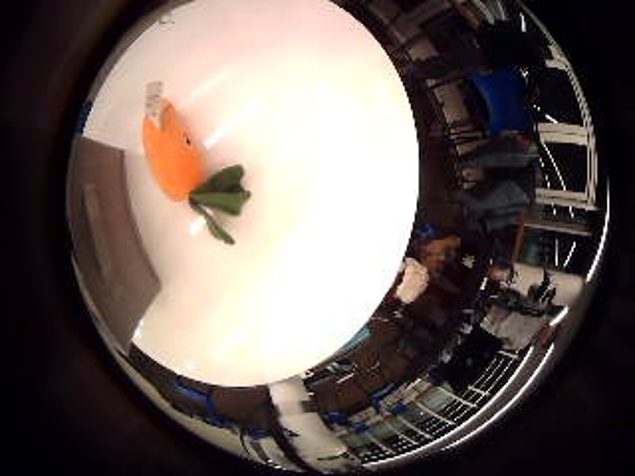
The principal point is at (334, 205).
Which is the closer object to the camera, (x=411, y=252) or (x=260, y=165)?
(x=260, y=165)

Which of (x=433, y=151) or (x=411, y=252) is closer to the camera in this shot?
(x=411, y=252)

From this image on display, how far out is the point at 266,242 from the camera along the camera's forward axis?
0.18 meters

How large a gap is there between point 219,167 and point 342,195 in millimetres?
174

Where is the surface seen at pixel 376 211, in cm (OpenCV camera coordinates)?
(6.9, 1.7, 25.1)

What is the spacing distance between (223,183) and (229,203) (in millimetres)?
23

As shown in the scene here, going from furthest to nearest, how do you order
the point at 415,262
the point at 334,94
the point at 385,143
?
the point at 415,262 → the point at 385,143 → the point at 334,94

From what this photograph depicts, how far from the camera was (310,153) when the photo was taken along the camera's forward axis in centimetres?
19.8

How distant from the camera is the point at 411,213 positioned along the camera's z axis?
0.29 m

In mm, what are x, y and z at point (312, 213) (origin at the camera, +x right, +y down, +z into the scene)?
(-33, 17, 206)

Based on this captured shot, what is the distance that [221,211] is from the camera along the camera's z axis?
0.15 meters

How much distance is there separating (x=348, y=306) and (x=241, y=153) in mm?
308

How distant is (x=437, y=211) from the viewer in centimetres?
163.6

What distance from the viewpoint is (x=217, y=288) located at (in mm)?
153

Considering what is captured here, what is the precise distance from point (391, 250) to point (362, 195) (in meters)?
0.14

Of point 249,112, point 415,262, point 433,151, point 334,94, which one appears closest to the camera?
point 249,112

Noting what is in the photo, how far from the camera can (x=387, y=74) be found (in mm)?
244

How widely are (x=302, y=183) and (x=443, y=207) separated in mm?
2125

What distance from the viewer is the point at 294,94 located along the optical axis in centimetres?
18.0

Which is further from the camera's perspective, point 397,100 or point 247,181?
point 397,100

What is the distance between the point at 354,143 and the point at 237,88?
194 mm

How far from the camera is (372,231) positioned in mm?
251

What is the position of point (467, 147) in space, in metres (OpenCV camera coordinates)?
(1.894, -0.770, 1.594)
